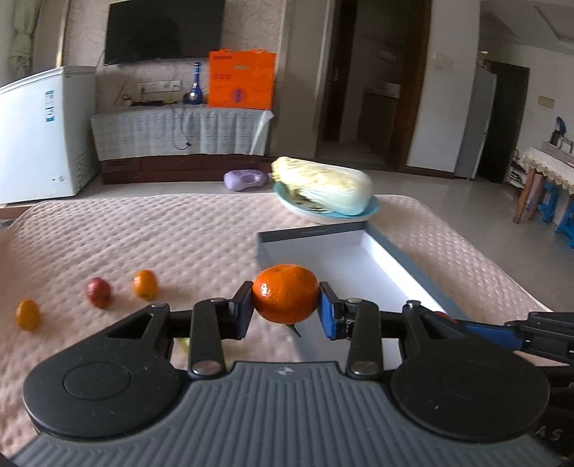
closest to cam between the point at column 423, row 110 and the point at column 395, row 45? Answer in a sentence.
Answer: The point at column 423, row 110 is nearer the lens.
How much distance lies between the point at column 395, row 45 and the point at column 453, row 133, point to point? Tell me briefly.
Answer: Close to 1.54 metres.
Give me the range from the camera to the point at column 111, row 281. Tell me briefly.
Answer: Roughly 0.28 metres.
